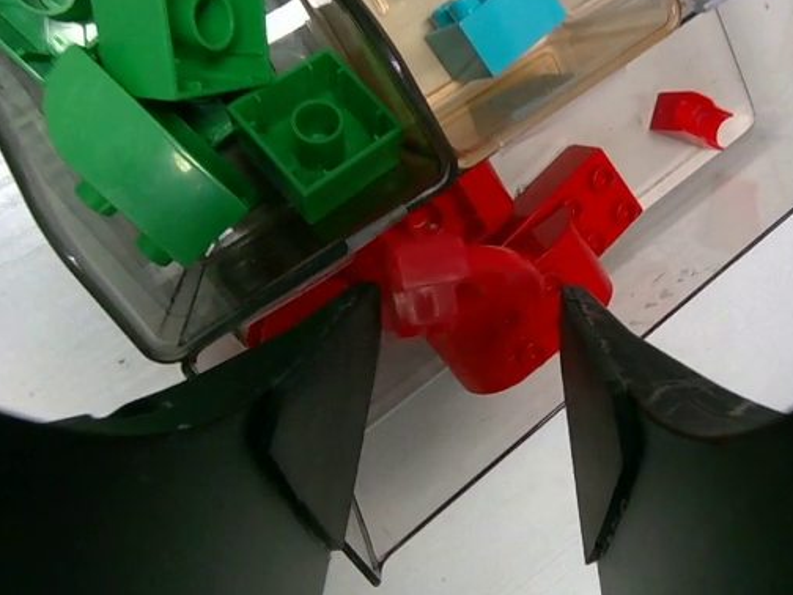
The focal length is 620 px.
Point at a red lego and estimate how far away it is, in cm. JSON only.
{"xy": [688, 115], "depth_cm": 23.5}
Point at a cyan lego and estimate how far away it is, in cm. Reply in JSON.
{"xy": [507, 13], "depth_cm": 18.1}
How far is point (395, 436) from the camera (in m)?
0.22
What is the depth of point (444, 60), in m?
0.20
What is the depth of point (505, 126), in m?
0.16
